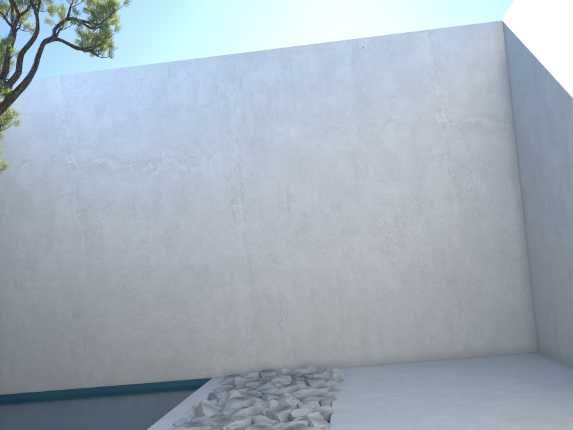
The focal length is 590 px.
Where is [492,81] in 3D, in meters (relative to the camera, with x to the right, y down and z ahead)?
(1.71, -1.11, 4.98)

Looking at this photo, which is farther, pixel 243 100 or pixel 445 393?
pixel 243 100

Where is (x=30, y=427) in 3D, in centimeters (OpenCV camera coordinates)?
(-171, 142, 391)

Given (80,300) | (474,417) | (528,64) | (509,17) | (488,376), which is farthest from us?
(80,300)

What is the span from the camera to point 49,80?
17.7 feet

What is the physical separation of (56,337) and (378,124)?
3.33m

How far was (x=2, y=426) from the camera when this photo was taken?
404 cm

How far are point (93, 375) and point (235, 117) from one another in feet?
8.36

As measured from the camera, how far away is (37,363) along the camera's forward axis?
5147mm

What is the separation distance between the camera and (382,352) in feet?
15.9

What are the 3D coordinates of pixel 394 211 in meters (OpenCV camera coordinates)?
(0.91, -0.03, 4.96)

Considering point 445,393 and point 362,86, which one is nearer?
point 445,393

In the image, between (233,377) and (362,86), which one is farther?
(362,86)

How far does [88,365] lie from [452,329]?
3116mm

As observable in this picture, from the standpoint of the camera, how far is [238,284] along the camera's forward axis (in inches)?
198

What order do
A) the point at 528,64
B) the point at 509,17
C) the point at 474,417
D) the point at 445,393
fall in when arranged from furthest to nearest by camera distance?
the point at 509,17
the point at 528,64
the point at 445,393
the point at 474,417

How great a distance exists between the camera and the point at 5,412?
4.53m

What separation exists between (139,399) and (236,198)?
1812mm

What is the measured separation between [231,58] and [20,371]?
3292 millimetres

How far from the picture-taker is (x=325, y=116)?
5.10 m

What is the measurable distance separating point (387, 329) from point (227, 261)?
146 cm

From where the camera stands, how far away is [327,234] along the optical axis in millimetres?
5001

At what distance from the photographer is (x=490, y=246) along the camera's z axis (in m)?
4.85
